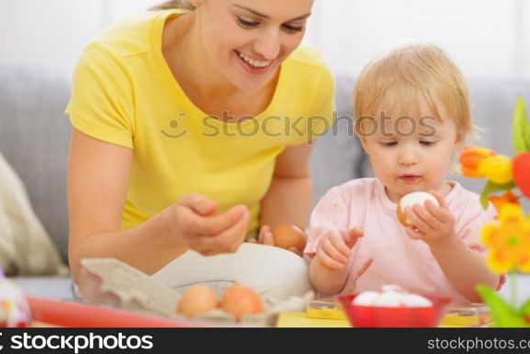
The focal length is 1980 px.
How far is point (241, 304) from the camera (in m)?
2.29
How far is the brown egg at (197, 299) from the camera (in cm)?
229.4
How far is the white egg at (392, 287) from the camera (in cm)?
228.9
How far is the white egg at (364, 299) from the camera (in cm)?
224.6
